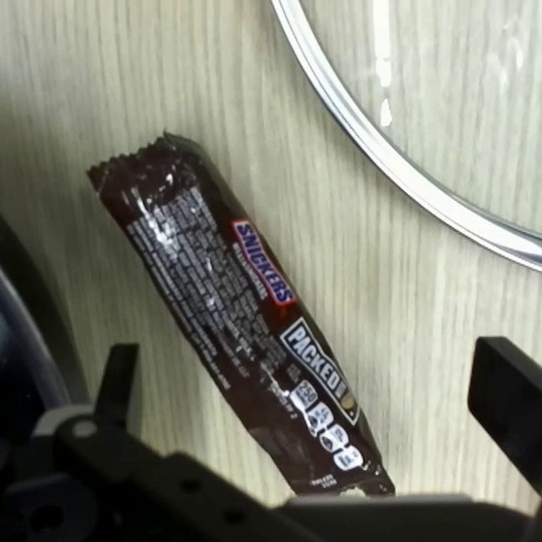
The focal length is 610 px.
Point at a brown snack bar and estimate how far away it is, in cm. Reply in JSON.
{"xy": [224, 288], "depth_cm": 17.8}
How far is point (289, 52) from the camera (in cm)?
18.4
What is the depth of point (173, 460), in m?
0.10
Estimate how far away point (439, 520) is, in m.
0.09
